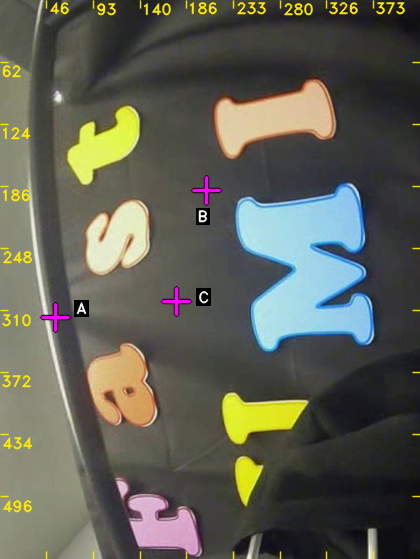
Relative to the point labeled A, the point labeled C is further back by 0.734 metres.
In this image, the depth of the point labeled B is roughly 0.925 metres.
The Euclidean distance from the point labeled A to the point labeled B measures 0.759 metres.
